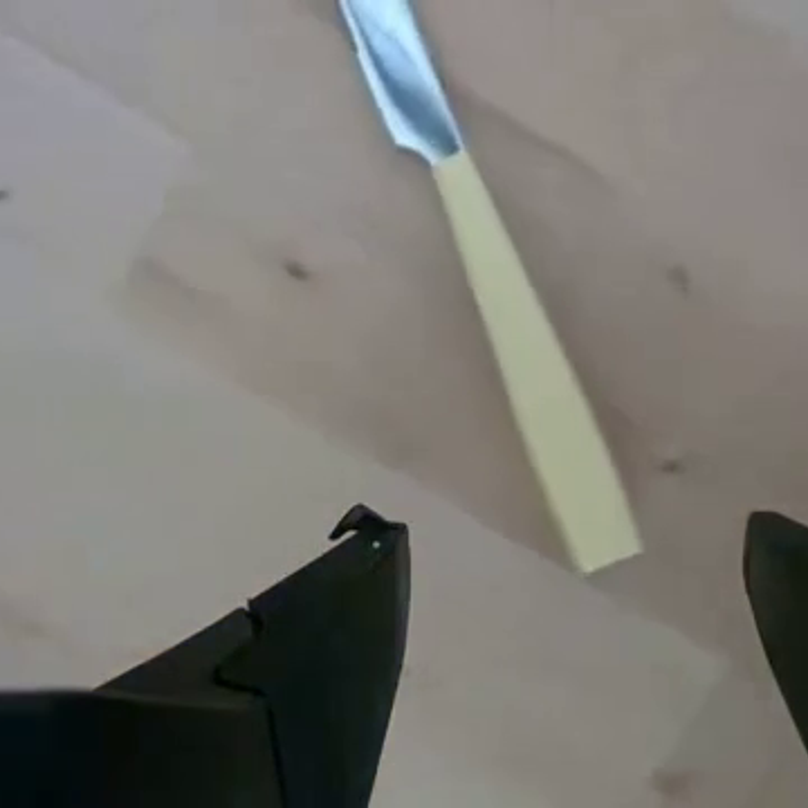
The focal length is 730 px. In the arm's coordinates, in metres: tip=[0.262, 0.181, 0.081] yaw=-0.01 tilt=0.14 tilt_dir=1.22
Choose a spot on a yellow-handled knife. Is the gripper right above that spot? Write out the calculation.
Yellow-handled knife: at (508, 337)
Where the gripper would land: (533, 411)
Gap right in the picture ≈ -0.006 m
Gap up in the picture ≈ 0.020 m
Picture right, in the arm's axes = (cos(yaw), sin(yaw)) = (cos(-0.01), sin(-0.01)) = (1.000, -0.010)
Picture up, in the arm's axes = (-sin(yaw), cos(yaw)) = (0.010, 1.000)
Move = gap right * picture right + gap up * picture up = -0.006 * (1.000, -0.010) + 0.020 * (0.010, 1.000) = (-0.006, 0.020) m
Target = tip + move = (0.262, 0.181) + (-0.006, 0.020) = (0.256, 0.201) m
Distance to move = sqrt((-0.006)^2 + 0.020^2) = 0.021 m
Lined up (within 0.02 m)? 0.021 >= 0.02, so no
